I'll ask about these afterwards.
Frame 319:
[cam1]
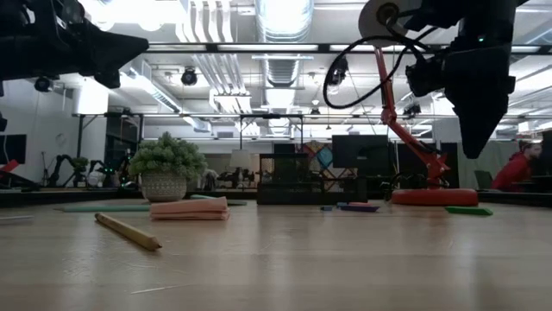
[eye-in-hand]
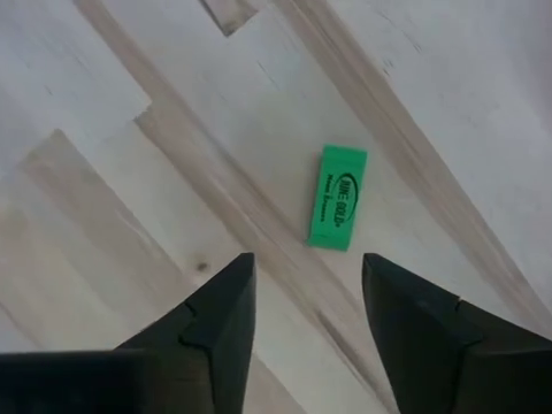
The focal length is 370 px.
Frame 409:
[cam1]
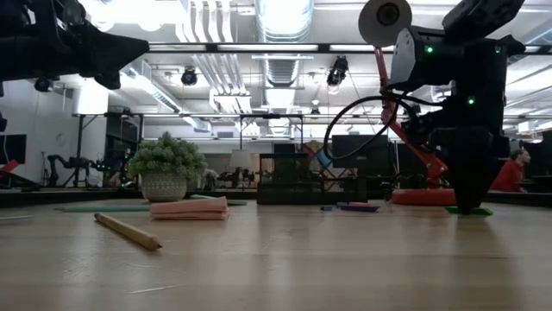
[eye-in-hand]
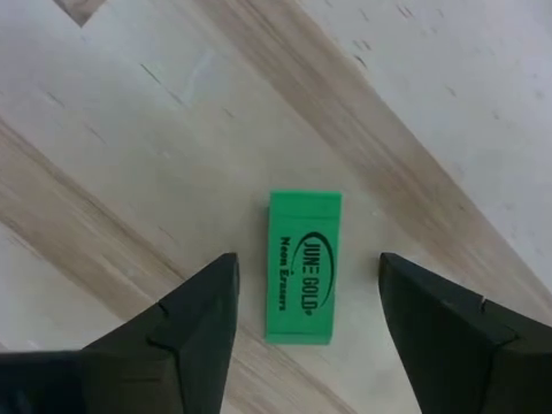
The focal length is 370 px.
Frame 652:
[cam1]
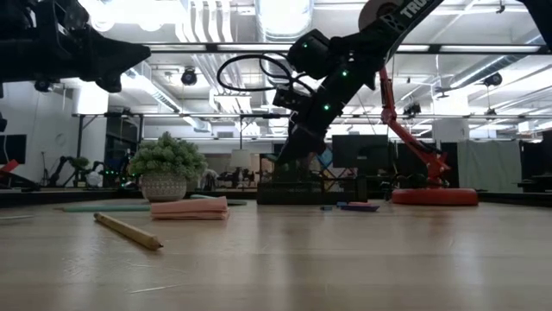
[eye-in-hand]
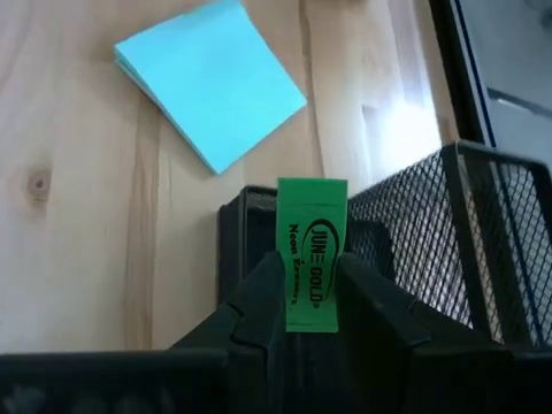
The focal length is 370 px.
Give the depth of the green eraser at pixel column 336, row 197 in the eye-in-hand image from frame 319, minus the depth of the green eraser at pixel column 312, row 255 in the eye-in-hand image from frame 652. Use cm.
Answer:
6.6 cm
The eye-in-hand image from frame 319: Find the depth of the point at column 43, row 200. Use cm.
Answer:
About 18.4 cm
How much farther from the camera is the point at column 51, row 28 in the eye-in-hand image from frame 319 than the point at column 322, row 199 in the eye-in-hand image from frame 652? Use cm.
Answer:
6.7 cm
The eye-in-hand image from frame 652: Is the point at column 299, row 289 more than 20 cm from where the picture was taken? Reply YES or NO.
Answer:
NO
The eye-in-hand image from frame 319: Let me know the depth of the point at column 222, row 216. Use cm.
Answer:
About 18.0 cm
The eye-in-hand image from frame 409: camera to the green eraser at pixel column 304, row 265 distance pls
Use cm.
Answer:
About 10.5 cm
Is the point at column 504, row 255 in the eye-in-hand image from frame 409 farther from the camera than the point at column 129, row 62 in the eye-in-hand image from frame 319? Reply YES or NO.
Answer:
NO
